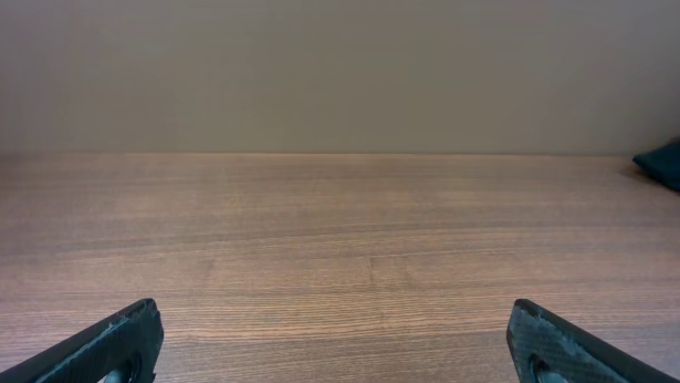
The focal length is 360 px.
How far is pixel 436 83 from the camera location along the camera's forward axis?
58.4cm

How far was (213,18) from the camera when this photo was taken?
0.498 metres

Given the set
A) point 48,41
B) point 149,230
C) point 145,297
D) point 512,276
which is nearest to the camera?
point 145,297

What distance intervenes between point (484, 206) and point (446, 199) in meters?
0.053

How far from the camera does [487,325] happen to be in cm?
32.0

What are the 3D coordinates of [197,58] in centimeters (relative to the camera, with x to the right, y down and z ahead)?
(-21.0, -19.6, 52.4)

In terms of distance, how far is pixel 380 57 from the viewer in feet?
1.808

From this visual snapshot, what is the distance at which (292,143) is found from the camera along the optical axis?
2.015ft

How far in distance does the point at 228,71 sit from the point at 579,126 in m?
0.625

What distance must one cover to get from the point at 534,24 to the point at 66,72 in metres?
0.703

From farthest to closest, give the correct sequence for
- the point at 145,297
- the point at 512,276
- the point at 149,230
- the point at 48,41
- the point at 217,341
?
the point at 48,41 > the point at 149,230 > the point at 512,276 > the point at 145,297 > the point at 217,341

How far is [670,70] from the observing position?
2.020ft

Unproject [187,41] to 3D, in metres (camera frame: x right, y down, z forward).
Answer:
(-0.219, -0.215, 0.511)

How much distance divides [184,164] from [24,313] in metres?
0.305

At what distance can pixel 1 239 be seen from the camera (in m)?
0.388

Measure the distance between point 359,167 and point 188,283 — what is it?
328 mm

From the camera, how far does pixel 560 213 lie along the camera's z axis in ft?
1.635

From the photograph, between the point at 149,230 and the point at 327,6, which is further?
the point at 327,6

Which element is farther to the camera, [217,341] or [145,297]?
[145,297]

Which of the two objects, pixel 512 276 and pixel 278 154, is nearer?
pixel 512 276

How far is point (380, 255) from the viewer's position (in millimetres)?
399

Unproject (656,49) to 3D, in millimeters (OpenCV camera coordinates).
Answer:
(524, -236, 591)

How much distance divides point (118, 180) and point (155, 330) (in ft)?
1.651
